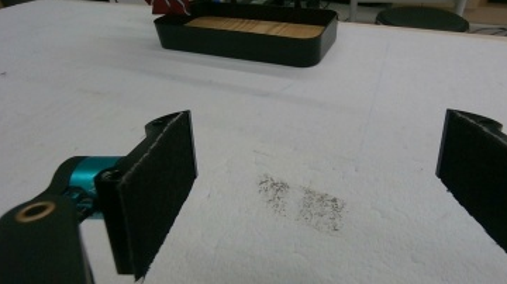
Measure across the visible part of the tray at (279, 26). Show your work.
True size ~ 19.7 cm
Edge pixels: (156, 27), (334, 39)
Size in the image = sqrt((334 - 156)**2 + (39 - 27)**2) = 178 px
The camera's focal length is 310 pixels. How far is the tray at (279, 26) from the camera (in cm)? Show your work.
Depth = focal length * true size / size in the image = 310 * 19.7 / 178 = 34.3 cm
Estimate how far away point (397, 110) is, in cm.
23.5
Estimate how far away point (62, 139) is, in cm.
22.0
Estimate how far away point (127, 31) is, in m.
0.42
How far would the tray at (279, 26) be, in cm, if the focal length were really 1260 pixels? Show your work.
Depth = focal length * true size / size in the image = 1260 * 19.7 / 178 = 139.4 cm
